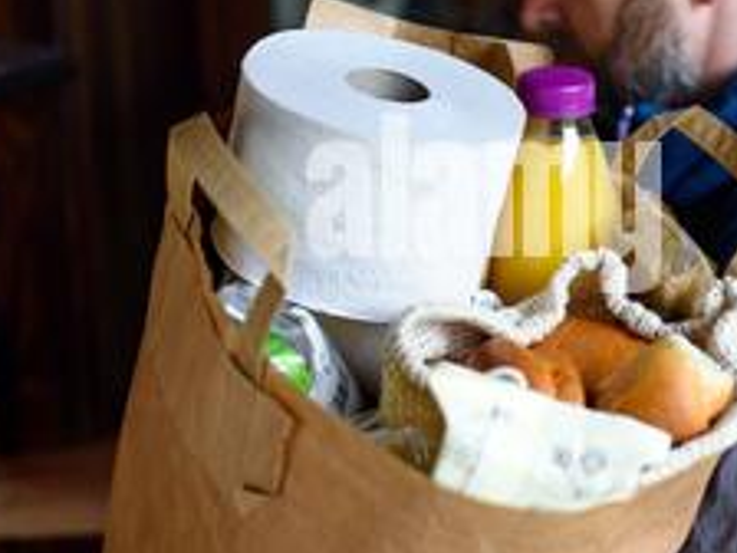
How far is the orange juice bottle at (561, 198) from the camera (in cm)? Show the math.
Edges: (567, 64), (529, 298)
True size ≈ 14.3 cm
Apparent size = √((567 - 529)² + (298 - 64)²) = 237 px
Focal length ≈ 1380 px
Depth = focal length × true size / apparent size = 1380 × 14.3 / 237 = 83.3 cm
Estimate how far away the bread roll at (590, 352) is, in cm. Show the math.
Edges: (565, 318), (622, 369)
True size ≈ 4.1 cm
Apparent size = √((622 - 565)² + (369 - 318)²) = 76 px
Depth = focal length × true size / apparent size = 1380 × 4.1 / 76 = 74.4 cm
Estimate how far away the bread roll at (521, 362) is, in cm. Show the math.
Edges: (466, 353), (586, 397)
True size ≈ 6.5 cm
Apparent size = √((586 - 466)² + (397 - 353)²) = 128 px
Depth = focal length × true size / apparent size = 1380 × 6.5 / 128 = 70.1 cm
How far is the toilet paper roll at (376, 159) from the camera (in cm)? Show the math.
Edges: (228, 139), (522, 139)
True size ≈ 15.7 cm
Apparent size = 522 - 228 = 294 px
Depth = focal length × true size / apparent size = 1380 × 15.7 / 294 = 73.7 cm
